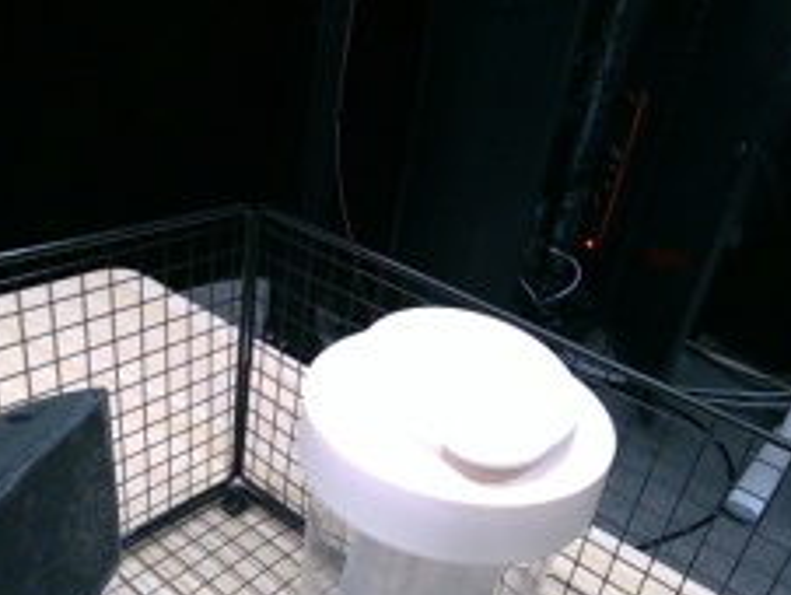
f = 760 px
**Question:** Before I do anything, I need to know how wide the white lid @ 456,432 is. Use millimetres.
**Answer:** ~79 millimetres

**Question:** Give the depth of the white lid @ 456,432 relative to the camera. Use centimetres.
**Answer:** ~17.4 centimetres

